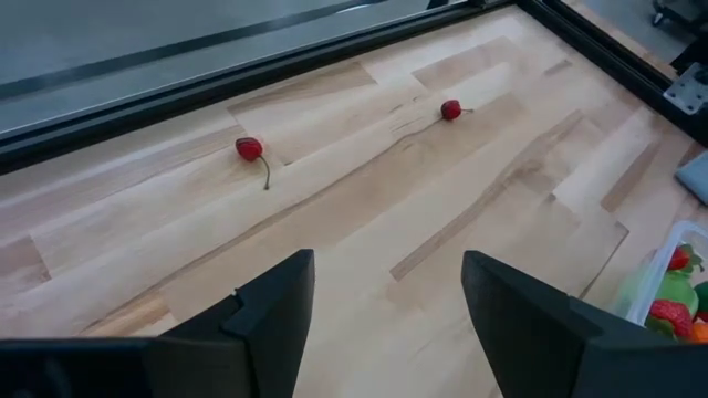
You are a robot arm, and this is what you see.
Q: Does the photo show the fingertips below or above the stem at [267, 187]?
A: below
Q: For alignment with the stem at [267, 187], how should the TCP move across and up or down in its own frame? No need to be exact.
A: left 9 cm, then down 4 cm
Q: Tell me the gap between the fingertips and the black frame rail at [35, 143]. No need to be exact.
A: 30 cm
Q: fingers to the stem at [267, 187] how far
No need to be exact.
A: 22 cm
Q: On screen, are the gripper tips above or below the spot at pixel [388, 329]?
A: above
